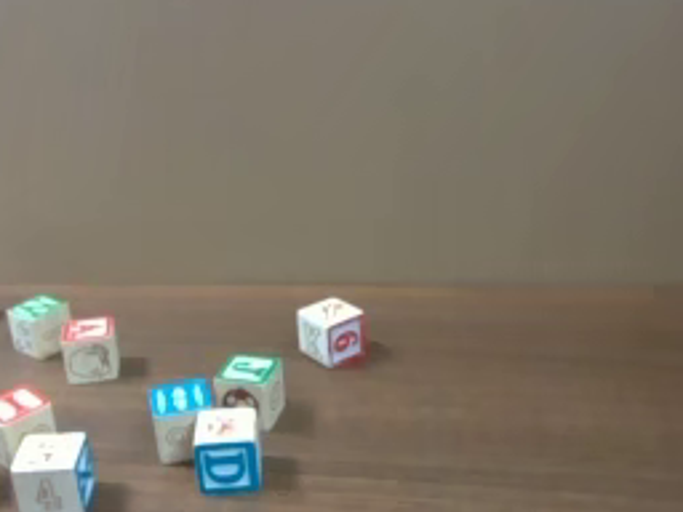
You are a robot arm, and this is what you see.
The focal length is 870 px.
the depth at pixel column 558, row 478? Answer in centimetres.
41.6 centimetres.
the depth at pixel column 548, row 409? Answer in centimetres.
47.5 centimetres.
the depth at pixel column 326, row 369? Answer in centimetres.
52.7 centimetres.
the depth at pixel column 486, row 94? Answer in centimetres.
58.0 centimetres.
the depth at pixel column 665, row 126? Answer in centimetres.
57.6 centimetres.
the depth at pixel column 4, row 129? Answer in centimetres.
62.6 centimetres.
